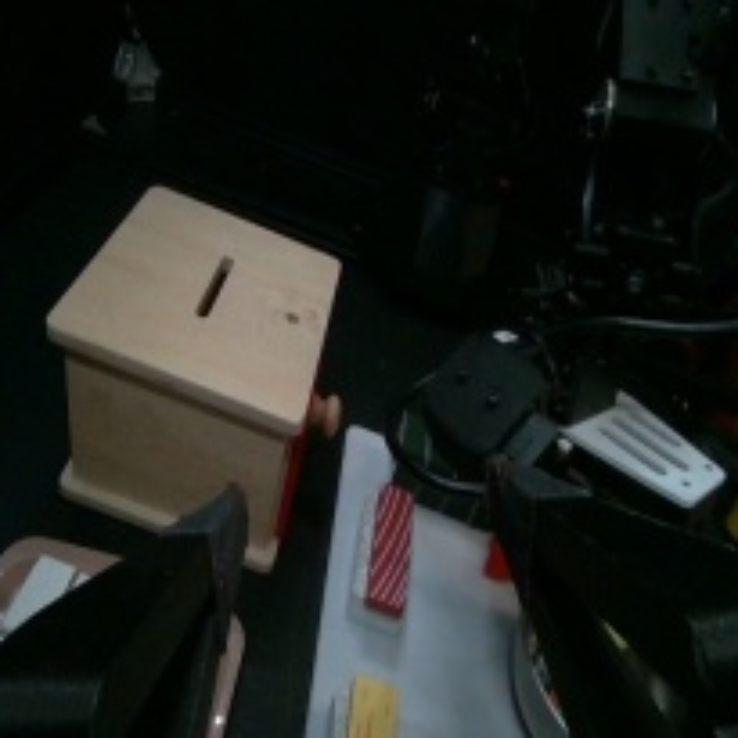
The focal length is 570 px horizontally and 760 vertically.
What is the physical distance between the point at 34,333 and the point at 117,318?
0.184 metres

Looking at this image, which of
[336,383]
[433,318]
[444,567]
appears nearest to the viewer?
[444,567]

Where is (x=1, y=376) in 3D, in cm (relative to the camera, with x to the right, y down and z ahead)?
(-28.5, 0.4, 42.9)

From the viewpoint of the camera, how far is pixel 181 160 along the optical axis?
0.750 meters

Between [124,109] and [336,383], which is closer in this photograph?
[336,383]

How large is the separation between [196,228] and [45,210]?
0.263m

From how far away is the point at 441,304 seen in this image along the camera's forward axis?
667mm

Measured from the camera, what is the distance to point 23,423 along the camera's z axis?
407mm

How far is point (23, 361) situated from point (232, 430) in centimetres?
22.2

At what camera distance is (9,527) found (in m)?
0.355

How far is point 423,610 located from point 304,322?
0.177 meters

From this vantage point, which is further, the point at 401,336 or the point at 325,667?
the point at 401,336

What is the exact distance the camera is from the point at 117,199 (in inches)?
24.80

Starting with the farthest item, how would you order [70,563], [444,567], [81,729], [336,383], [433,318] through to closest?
[433,318], [336,383], [444,567], [70,563], [81,729]

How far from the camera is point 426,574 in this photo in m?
0.424

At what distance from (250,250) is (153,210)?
75mm

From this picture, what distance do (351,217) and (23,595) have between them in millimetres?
565

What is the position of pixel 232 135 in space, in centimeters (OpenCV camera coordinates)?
(-20.2, -25.9, 84.3)

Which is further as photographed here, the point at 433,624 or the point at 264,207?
the point at 264,207

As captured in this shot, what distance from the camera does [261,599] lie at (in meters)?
0.375

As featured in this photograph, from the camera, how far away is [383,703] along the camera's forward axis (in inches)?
12.23

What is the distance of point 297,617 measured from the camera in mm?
375

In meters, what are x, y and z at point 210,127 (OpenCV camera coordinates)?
(-0.232, -0.264, 0.834)
